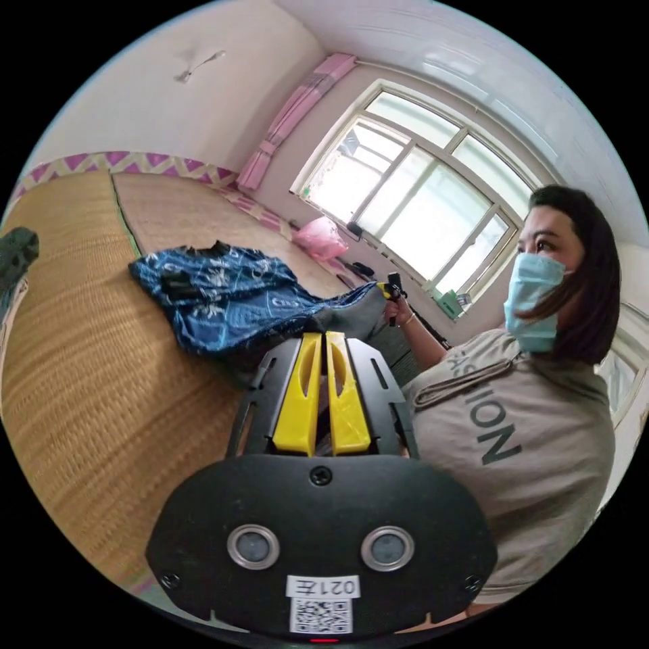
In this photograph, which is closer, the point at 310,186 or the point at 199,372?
the point at 199,372

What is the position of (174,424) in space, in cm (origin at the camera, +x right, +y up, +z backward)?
(-30.7, -18.5, -27.6)

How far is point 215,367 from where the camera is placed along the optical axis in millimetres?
430

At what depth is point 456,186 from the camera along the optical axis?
1703 millimetres

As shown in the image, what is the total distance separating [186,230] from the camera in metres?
0.793

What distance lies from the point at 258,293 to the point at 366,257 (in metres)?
1.871

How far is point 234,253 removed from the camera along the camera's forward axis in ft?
2.870

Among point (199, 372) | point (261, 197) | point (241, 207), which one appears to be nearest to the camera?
point (199, 372)

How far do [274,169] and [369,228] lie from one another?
169.1 centimetres

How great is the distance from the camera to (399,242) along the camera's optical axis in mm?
2271

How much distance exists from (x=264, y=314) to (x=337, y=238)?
1.460 metres

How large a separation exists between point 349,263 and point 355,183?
1.197 metres

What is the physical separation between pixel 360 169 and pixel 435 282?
6.113ft

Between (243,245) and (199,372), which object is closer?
(199,372)

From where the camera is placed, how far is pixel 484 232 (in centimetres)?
178.9

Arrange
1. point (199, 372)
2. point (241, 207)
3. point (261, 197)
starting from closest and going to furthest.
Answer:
1. point (199, 372)
2. point (241, 207)
3. point (261, 197)

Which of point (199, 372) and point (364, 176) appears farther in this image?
point (364, 176)

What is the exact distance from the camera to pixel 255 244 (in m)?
1.159

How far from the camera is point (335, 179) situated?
220.0 cm

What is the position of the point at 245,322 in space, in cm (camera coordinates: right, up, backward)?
(-27.4, 2.8, -59.0)

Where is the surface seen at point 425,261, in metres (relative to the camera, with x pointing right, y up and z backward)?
(1.276, 0.916, -2.240)

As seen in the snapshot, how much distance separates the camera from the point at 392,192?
2033 mm

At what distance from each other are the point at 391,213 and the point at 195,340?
103.20 inches
